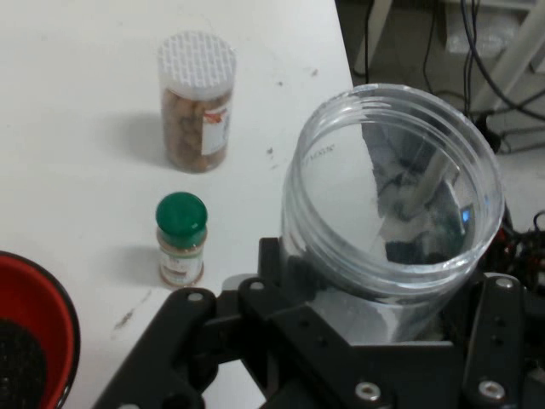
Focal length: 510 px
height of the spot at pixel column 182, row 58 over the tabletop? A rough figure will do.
12 centimetres.

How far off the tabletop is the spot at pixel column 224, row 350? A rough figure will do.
28 centimetres.

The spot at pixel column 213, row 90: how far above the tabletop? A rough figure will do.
11 centimetres.

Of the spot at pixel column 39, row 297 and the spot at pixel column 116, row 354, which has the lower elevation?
The spot at pixel column 116, row 354.

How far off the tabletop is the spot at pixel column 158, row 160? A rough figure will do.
0 centimetres.

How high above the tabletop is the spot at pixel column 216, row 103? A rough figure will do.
10 centimetres.

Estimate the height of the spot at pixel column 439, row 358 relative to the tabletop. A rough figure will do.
31 centimetres.

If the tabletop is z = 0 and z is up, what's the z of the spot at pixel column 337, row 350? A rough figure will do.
32 centimetres.

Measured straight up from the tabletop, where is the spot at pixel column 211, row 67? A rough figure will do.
12 centimetres.

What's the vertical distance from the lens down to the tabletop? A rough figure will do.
42 centimetres.

